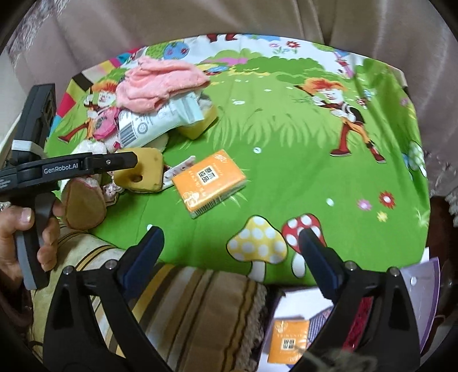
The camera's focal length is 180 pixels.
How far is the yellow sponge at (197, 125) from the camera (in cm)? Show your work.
True size ≈ 6.3 cm
Edge pixels: (183, 135), (217, 112)
Apparent size = √((217 − 183)² + (135 − 112)²) = 41 px
Distance from the camera = focal length × true size ÷ apparent size = 180 × 6.3 ÷ 41 = 27.7 cm
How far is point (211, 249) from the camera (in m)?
0.18
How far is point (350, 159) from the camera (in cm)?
22.3
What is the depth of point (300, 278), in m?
0.15
